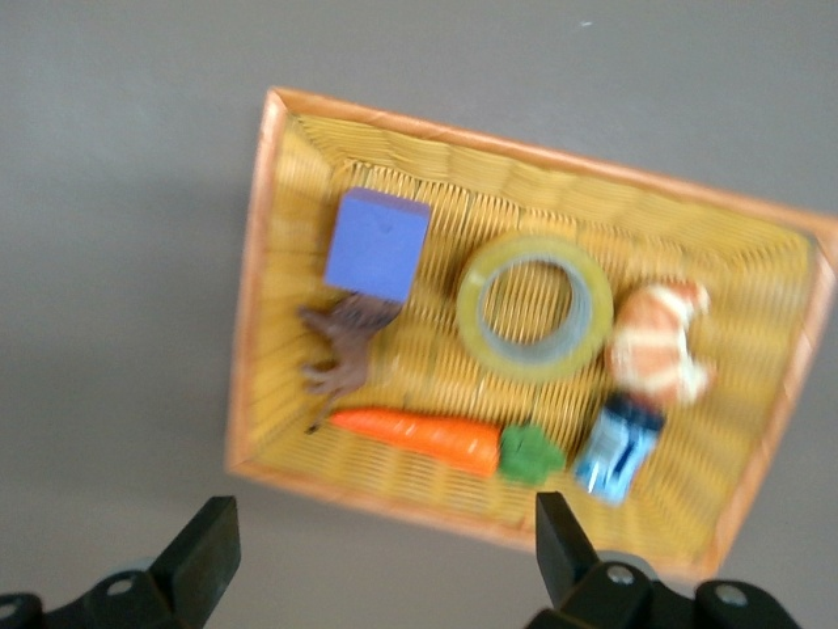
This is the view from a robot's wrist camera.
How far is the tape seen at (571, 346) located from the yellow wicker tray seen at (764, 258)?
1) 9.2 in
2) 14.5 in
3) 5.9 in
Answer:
3)
